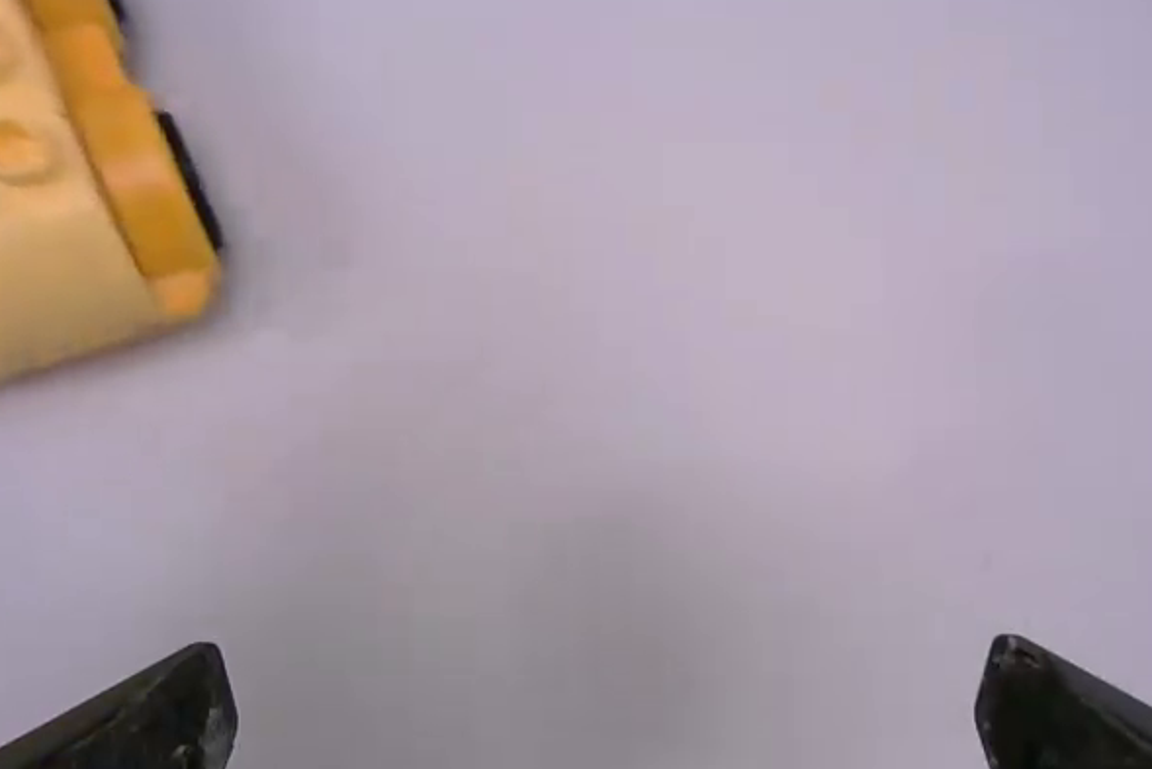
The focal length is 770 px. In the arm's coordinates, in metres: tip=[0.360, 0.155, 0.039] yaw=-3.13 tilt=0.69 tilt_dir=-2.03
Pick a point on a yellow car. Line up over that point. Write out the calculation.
Yellow car: at (71, 179)
Going straight down, the gripper lands at: (485, 615)
Error right in the image: about -0.073 m
Error up in the image: about 0.072 m
Image right, in the arm's axes = (cos(yaw), sin(yaw)) = (cos(-3.13), sin(-3.13)) = (-1.000, -0.012)
Image up, in the arm's axes = (-sin(yaw), cos(yaw)) = (0.012, -1.000)
Move = error right * image right + error up * image up = -0.073 * (-1.000, -0.012) + 0.072 * (0.012, -1.000) = (0.074, -0.071) m
Target = tip + move = (0.360, 0.155) + (0.074, -0.071) = (0.434, 0.084) m
Length of the move = sqrt(0.074^2 + (-0.071)^2) = 0.103 m
Lined up already (within 0.02 m)? 0.103 >= 0.02, so no
